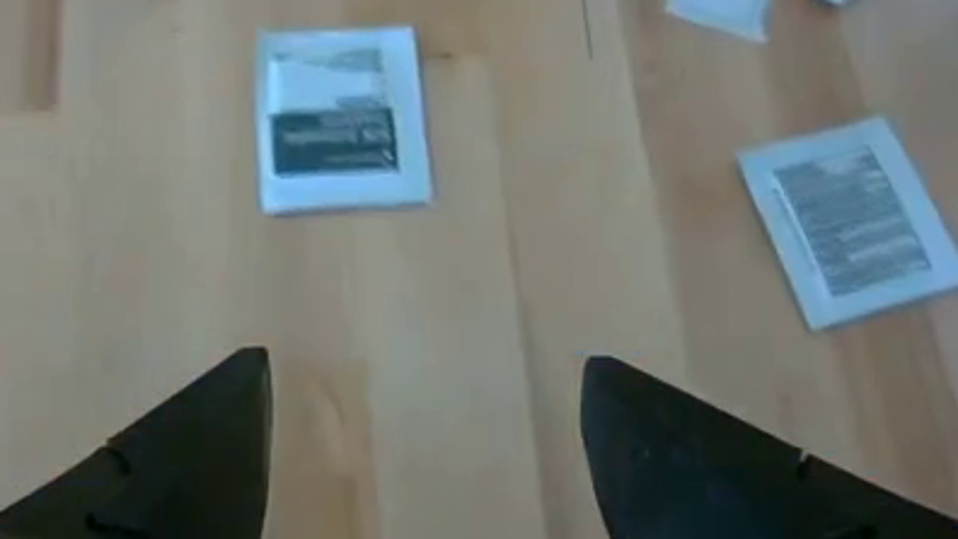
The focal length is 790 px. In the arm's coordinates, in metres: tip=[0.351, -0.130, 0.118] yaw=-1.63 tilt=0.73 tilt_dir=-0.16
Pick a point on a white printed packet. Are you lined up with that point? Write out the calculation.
White printed packet: pixel (867, 247)
Where the gripper would land if lowered vertically: (370, 468)
Offset right in the image ≈ 0.149 m
Offset up in the image ≈ 0.063 m
Image right, in the arm's axes = (cos(yaw), sin(yaw)) = (cos(-1.63), sin(-1.63)) = (-0.059, -0.998)
Image up, in the arm's axes = (-sin(yaw), cos(yaw)) = (0.998, -0.059)
Move = offset right · image right + offset up · image up = 0.149 · (-0.059, -0.998) + 0.063 · (0.998, -0.059) = (0.054, -0.152) m
Goal = tip + move = (0.351, -0.130) + (0.054, -0.152) = (0.405, -0.282) m
Length of the move = √(0.054² + (-0.152)²) = 0.161 m
Lined up (within 0.02 m)? 0.161 ≥ 0.02, so no
